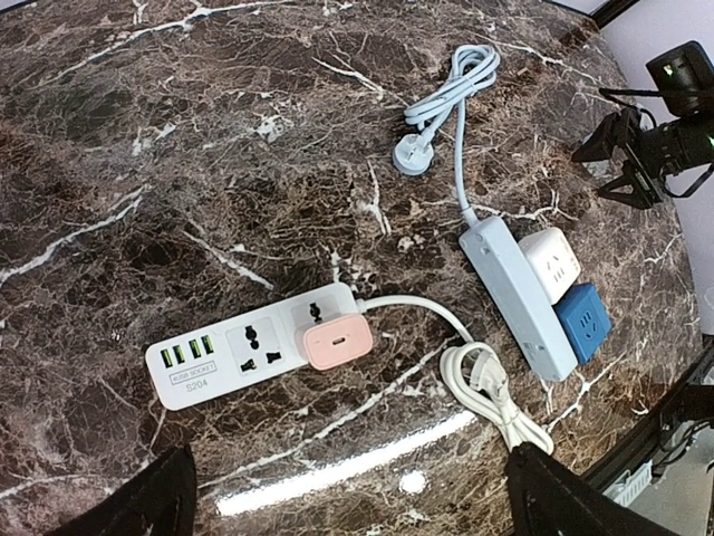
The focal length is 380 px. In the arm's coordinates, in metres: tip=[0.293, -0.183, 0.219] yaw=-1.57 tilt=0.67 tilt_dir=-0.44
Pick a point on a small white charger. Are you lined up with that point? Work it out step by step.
Small white charger: pixel (551, 257)
Going straight down, the gripper lands at: (268, 385)
Offset right in the image: about 0.244 m
Offset up in the image: about 0.103 m
Image right, in the arm's axes = (cos(yaw), sin(yaw)) = (cos(-1.57), sin(-1.57)) = (0.001, -1.000)
Image up, in the arm's axes = (-sin(yaw), cos(yaw)) = (1.000, 0.001)
Move = offset right * image right + offset up * image up = 0.244 * (0.001, -1.000) + 0.103 * (1.000, 0.001) = (0.103, -0.244) m
New position = tip + move = (0.293, -0.183) + (0.103, -0.244) = (0.396, -0.427) m
Length of the move = sqrt(0.103^2 + (-0.244)^2) = 0.265 m
Lined up (within 0.02 m)? 0.265 >= 0.02, so no
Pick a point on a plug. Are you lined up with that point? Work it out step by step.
Plug: pixel (413, 155)
Going straight down, the gripper lands at: (268, 385)
Offset right in the image: about 0.122 m
Offset up in the image: about 0.197 m
Image right, in the arm's axes = (cos(yaw), sin(yaw)) = (cos(-1.57), sin(-1.57)) = (0.001, -1.000)
Image up, in the arm's axes = (-sin(yaw), cos(yaw)) = (1.000, 0.001)
Move = offset right * image right + offset up * image up = 0.122 * (0.001, -1.000) + 0.197 * (1.000, 0.001) = (0.197, -0.122) m
New position = tip + move = (0.293, -0.183) + (0.197, -0.122) = (0.490, -0.305) m
Length of the move = sqrt(0.197^2 + (-0.122)^2) = 0.232 m
Lined up (within 0.02 m)? 0.232 >= 0.02, so no
